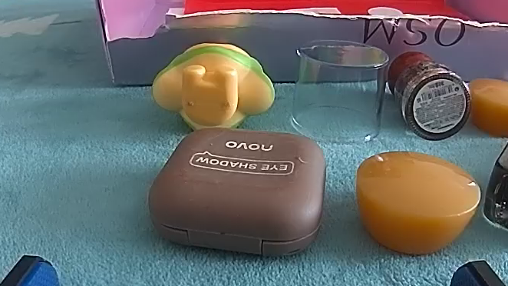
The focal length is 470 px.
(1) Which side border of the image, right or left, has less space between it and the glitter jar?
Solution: right
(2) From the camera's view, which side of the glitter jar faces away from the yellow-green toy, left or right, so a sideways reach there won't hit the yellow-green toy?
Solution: right
